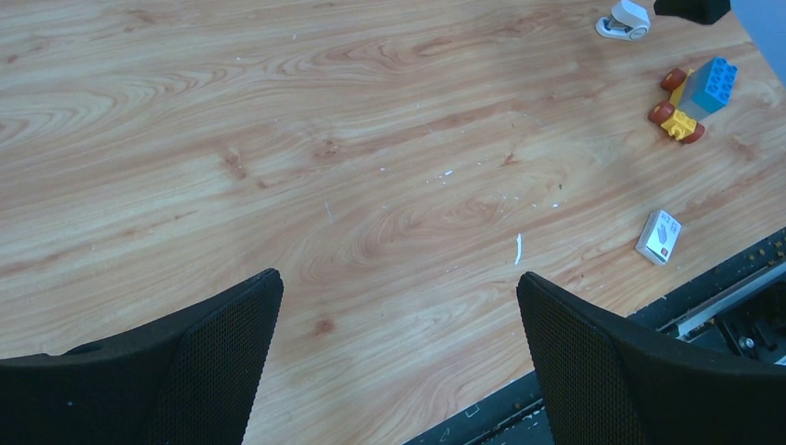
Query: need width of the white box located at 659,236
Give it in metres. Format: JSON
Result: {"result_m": 0.036}
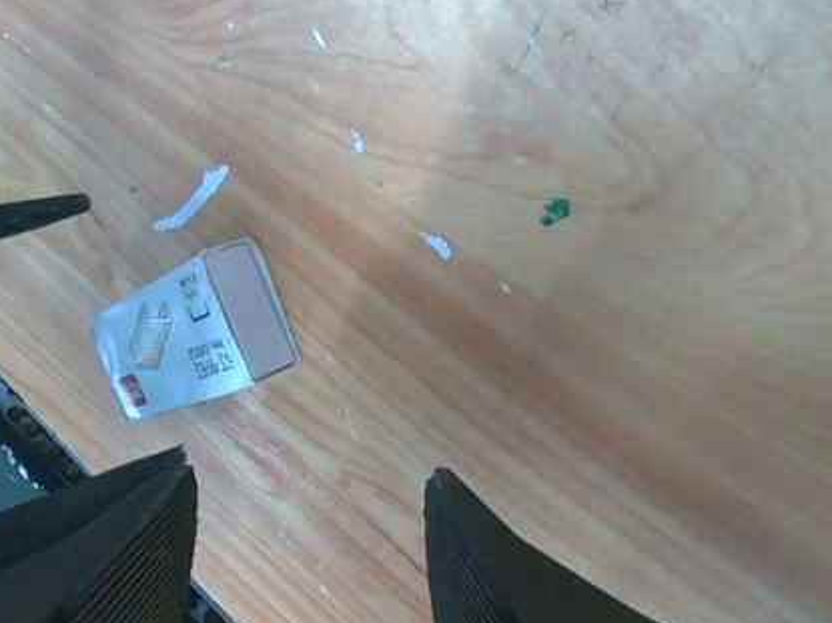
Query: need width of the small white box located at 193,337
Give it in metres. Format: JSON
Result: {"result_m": 0.030}
